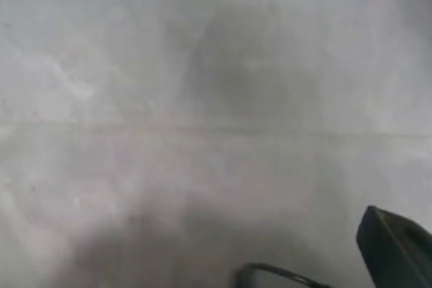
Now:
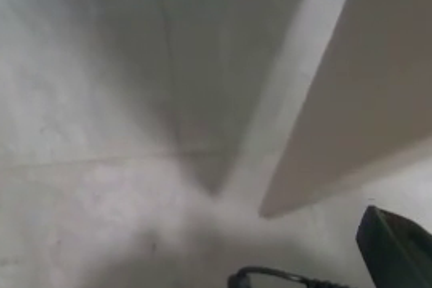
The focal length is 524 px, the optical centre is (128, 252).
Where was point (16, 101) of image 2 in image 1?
[161, 57]
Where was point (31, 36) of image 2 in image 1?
out of view
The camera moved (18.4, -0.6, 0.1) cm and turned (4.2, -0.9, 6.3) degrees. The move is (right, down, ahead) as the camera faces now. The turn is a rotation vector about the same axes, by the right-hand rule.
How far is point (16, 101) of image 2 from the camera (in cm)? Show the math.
In image 1: (161, 57)
Lens distortion: small
Without the rotation = (161, 57) rotated by (-4.2, 0.9, -6.3) degrees = (149, 97)
Disparity in x = 149 - 16 = 133 px
Pixels from centre = 149 - 128 = 21 px
Depth = (focal length * move right - pixels from centre * move ahead) / disparity = (524 * 18.4 - 21 * 0.1) / 133 = (9641.6 - 2.1) / 133 = 9639.5 / 133 = 72.5 cm
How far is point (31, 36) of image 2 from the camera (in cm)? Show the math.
In image 1: out of view, so can't triangulate
Estimated depth ≈ 72.1 cm
